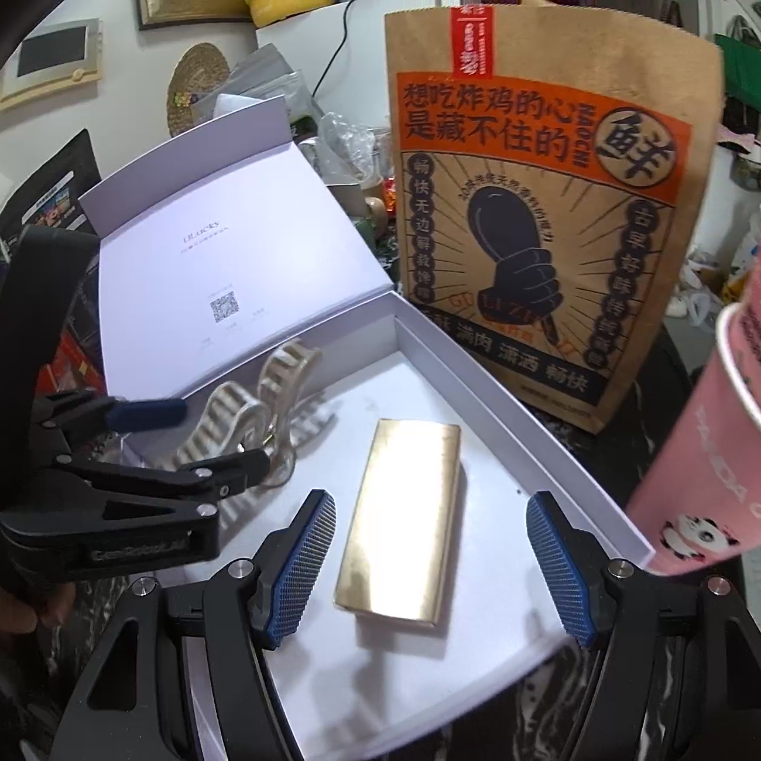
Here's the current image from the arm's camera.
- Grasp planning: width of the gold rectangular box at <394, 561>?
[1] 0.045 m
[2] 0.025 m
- 1
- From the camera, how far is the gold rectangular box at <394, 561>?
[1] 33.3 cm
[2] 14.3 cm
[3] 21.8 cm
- 2
